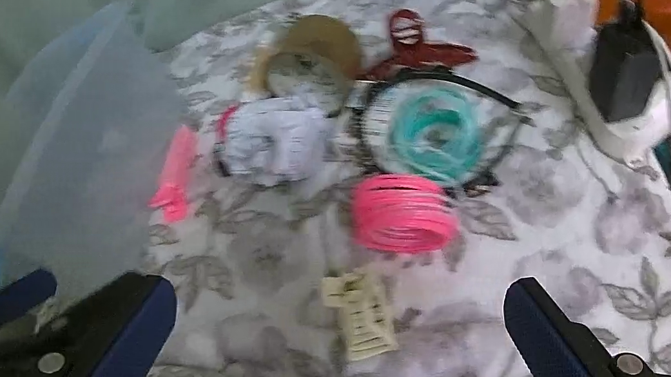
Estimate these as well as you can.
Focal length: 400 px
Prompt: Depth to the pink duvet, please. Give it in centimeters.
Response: No pink duvet visible.

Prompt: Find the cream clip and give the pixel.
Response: (361, 318)

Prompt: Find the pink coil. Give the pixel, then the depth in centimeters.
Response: (403, 213), 23.3 centimeters

